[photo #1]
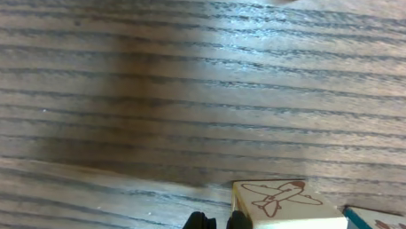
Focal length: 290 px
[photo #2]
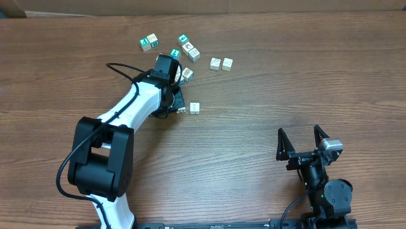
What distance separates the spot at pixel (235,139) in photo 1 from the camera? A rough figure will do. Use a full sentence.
The distance from the camera to the spot at pixel (235,139) in photo 1 is 4 inches.
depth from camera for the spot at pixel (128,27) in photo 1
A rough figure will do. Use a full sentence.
Looking through the camera, the spot at pixel (128,27) in photo 1 is about 4 inches away.
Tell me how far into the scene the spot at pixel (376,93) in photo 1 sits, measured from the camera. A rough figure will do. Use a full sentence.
The depth of the spot at pixel (376,93) in photo 1 is 4 inches.
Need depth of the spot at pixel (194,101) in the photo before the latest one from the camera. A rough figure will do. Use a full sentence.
Looking through the camera, the spot at pixel (194,101) in the photo before the latest one is about 4 inches away.
